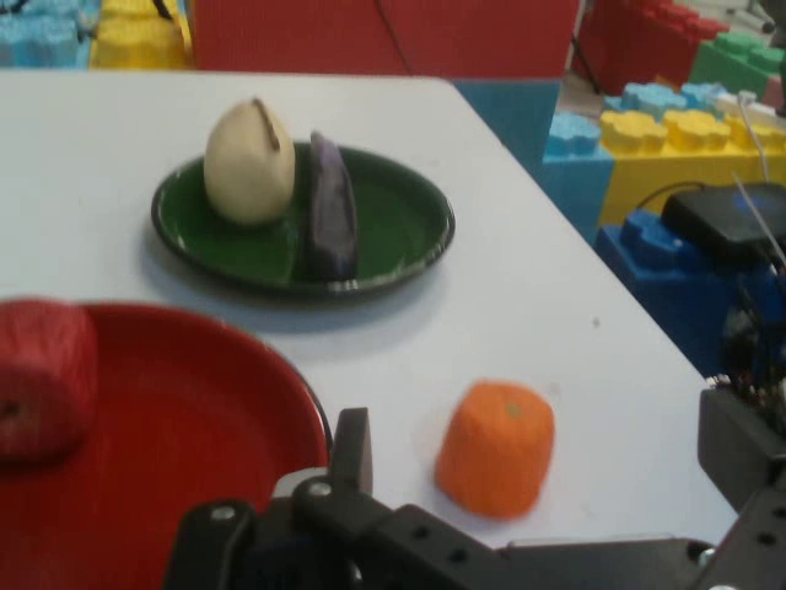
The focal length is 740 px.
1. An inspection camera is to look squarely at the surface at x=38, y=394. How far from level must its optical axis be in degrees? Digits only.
4
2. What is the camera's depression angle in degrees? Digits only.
35
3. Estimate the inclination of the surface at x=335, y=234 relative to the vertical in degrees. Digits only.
88
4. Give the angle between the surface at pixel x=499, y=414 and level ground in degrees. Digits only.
6
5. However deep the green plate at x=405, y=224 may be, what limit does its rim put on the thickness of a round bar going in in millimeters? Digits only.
205
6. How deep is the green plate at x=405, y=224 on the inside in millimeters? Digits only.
31
